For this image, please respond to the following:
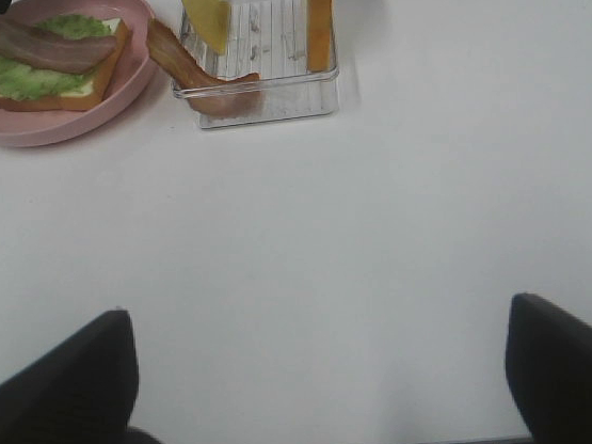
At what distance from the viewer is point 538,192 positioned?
37.4 cm

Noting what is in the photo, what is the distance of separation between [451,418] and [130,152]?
320 millimetres

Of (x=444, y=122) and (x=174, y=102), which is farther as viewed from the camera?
(x=174, y=102)

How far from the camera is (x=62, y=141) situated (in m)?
0.47

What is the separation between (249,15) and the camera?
532mm

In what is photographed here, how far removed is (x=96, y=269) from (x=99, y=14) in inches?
11.63

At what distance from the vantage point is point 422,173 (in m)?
0.40

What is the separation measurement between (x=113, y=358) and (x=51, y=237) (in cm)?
34.3

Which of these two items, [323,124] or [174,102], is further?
[174,102]

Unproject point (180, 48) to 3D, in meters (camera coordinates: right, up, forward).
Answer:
(-0.088, 0.133, 0.409)

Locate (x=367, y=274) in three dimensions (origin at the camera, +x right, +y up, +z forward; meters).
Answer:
(0.048, -0.035, 0.359)

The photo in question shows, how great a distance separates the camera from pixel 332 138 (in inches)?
16.88

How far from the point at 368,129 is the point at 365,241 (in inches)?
4.12

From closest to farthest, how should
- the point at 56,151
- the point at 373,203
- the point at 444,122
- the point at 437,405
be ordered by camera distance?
1. the point at 437,405
2. the point at 373,203
3. the point at 444,122
4. the point at 56,151

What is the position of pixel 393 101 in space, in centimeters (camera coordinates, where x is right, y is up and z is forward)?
(8.1, 10.0, 44.0)

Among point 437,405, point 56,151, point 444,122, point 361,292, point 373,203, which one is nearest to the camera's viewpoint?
point 437,405

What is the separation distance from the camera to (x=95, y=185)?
439 mm

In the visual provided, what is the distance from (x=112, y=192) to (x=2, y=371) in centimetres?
14.7

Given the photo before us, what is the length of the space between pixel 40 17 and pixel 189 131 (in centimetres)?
23.8

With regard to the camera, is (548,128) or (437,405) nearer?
(437,405)

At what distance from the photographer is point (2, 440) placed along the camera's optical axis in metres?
0.07

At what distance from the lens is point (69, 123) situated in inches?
17.34

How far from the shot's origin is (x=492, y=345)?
12.70 inches
